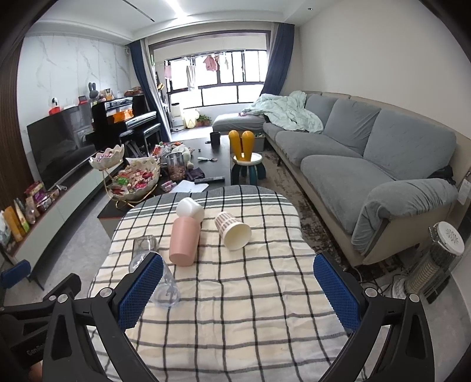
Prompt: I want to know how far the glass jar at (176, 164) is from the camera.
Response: ~35.9 inches

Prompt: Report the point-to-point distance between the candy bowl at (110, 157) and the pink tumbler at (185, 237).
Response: ~21.9 inches

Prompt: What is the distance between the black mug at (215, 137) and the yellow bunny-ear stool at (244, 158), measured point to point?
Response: ~12.2 inches

